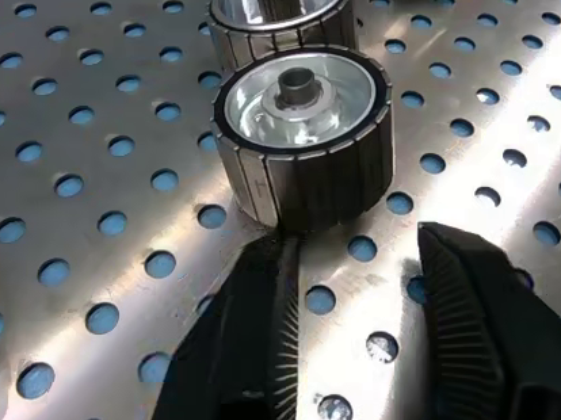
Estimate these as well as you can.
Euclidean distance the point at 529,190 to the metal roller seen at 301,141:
2.6 inches
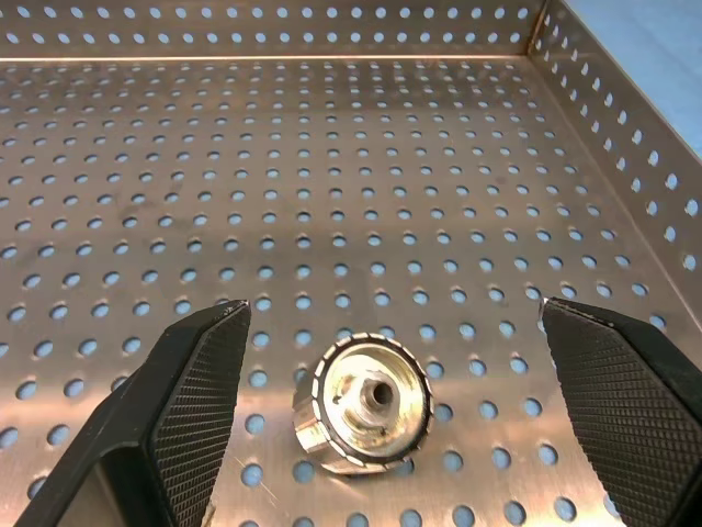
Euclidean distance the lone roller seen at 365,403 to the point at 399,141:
7.4 inches
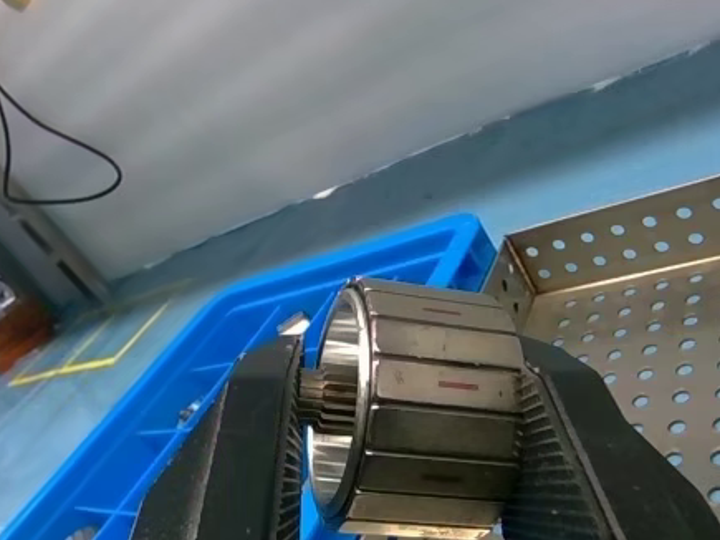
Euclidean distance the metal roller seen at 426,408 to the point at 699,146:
15.1 inches
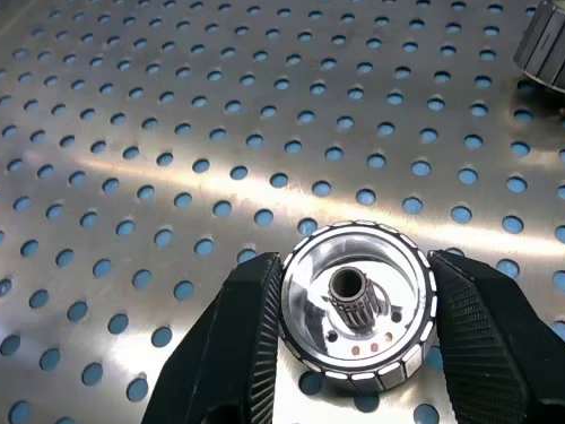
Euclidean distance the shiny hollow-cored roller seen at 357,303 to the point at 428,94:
4.9 inches
